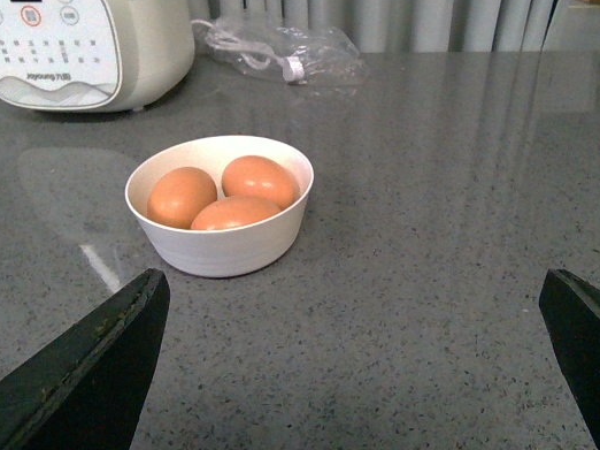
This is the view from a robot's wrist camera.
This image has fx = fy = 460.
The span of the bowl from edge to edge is 10.4 centimeters.
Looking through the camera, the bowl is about 25.3 centimeters away.
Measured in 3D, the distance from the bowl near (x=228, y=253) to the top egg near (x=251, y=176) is 6.5 centimeters.
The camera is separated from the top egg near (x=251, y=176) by 30.1 centimeters.
